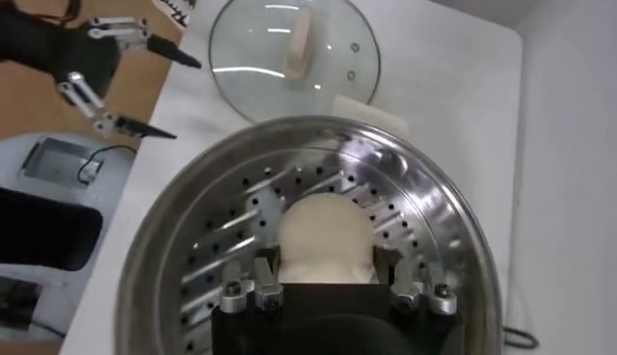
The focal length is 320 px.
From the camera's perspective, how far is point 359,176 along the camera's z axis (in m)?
0.332

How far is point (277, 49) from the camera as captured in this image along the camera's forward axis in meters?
0.520

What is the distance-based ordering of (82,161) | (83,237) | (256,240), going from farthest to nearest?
1. (82,161)
2. (83,237)
3. (256,240)

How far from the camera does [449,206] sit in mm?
274

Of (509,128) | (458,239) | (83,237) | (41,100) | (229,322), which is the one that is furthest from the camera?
(41,100)

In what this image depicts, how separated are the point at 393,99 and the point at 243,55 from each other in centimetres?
25.9

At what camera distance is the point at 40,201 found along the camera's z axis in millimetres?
758

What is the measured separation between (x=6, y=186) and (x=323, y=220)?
1056mm

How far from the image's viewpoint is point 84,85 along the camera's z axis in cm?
30.6

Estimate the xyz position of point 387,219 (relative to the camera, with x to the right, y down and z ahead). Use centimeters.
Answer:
(7.8, 4.2, 32.7)

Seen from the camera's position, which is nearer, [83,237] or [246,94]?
[246,94]

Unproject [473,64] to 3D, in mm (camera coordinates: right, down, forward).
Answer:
(296, -210, 574)

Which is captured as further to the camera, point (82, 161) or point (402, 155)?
point (82, 161)

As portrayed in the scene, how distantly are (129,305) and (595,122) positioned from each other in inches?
22.94

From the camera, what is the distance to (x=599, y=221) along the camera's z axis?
38.9 centimetres

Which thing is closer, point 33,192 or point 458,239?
point 458,239

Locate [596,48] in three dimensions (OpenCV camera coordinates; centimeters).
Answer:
(41.7, -19.0, 46.0)

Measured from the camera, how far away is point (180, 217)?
28.1cm

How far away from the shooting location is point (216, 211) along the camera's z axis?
0.998ft

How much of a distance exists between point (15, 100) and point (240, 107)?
104.1 cm

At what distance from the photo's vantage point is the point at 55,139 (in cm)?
92.2

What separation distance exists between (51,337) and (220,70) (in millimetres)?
828

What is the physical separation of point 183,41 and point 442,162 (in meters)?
0.465
